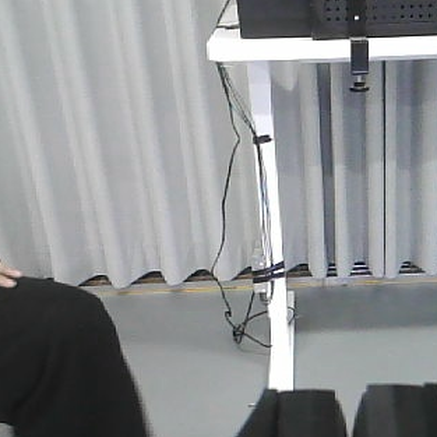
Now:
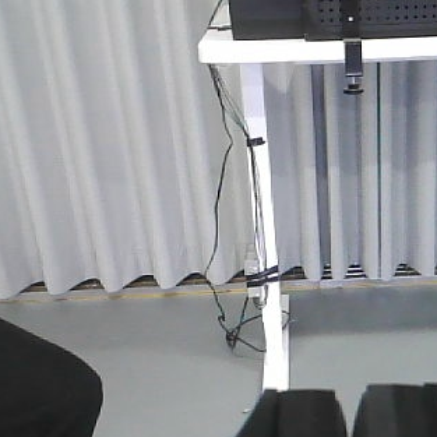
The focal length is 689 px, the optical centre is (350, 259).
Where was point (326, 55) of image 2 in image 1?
[332, 53]
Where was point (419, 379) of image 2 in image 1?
[420, 378]
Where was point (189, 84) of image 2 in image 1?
[196, 84]
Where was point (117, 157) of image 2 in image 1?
[126, 154]
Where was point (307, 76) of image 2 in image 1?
[313, 75]
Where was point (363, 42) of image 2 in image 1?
[370, 41]
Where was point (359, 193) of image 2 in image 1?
[364, 191]
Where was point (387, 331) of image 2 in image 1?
[391, 327]
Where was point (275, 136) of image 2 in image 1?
[282, 134]
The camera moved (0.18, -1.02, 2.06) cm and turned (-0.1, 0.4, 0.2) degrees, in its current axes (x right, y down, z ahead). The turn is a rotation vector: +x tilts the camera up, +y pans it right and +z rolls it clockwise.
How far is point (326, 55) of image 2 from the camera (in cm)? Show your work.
Same point in image 1: (332, 53)
Lens distortion: small
With the camera's turn undone = (332, 53) rotated by (0.1, -0.4, -0.2) degrees = (326, 52)
Disparity in y = 52 - 55 = -3 px, too small to triangulate
Depth ≈ 115.8 cm
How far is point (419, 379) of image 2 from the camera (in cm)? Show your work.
Same point in image 1: (420, 378)
Lens distortion: small
With the camera's turn undone = (420, 378) rotated by (0.1, -0.4, -0.2) degrees = (416, 376)
Disparity in x = 416 - 419 = -3 px, too small to triangulate
Depth ≈ 167.2 cm
